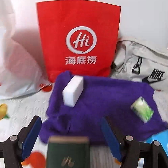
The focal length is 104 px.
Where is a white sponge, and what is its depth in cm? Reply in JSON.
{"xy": [73, 91], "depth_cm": 26.3}
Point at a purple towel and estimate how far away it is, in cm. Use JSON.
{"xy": [106, 108], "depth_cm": 29.4}
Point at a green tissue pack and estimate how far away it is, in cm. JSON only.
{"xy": [142, 109], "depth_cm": 25.7}
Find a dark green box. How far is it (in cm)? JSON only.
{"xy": [66, 163], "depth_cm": 14.4}
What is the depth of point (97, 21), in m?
0.22
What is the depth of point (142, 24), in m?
0.32
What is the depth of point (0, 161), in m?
0.17
